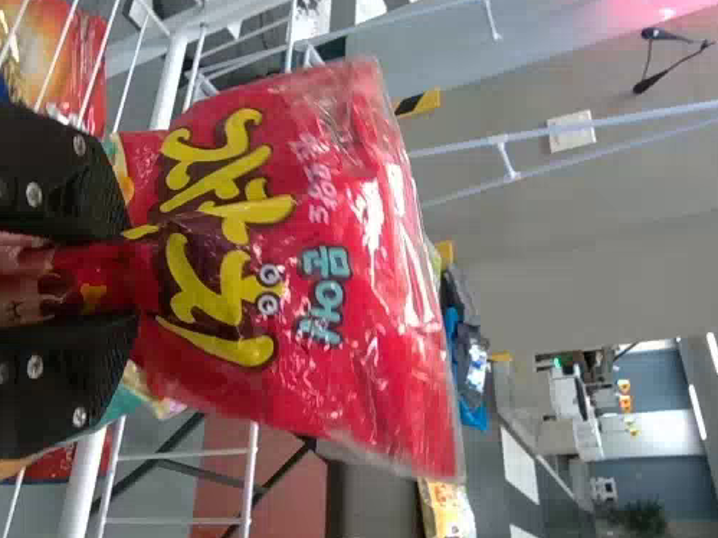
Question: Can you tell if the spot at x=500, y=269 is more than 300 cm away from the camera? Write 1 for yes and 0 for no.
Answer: 0

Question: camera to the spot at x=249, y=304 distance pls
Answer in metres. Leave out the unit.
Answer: 0.155

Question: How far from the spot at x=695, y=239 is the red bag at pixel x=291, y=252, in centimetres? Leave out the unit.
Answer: 153.2

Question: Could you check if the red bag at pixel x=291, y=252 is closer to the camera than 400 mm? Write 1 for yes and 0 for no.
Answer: 1

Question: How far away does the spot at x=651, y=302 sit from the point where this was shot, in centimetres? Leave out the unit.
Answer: 169.6

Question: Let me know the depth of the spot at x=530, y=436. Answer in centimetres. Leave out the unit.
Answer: 626.8

